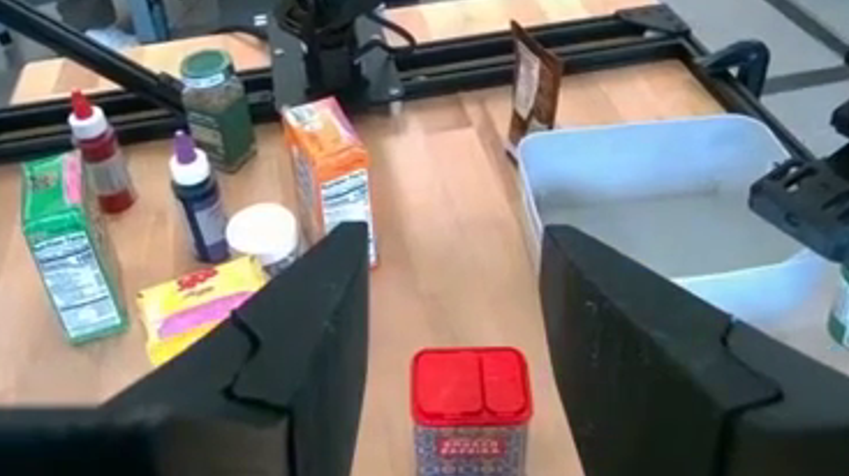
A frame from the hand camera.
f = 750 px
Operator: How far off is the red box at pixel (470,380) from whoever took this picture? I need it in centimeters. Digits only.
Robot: 41.4
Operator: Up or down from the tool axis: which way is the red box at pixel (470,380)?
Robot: down
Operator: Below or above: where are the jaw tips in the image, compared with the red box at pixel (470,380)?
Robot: above
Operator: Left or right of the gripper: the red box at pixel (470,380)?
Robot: right
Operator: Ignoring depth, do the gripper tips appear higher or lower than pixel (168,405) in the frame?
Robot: higher
